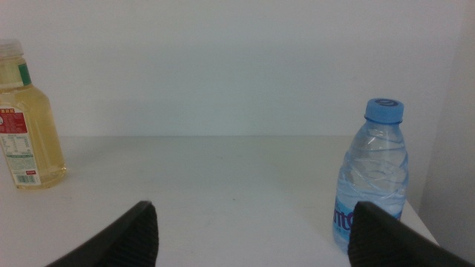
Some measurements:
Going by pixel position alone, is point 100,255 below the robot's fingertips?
yes
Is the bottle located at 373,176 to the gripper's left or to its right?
right
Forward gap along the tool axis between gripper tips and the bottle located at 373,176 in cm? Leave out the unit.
18.1
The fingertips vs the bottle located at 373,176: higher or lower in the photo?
lower
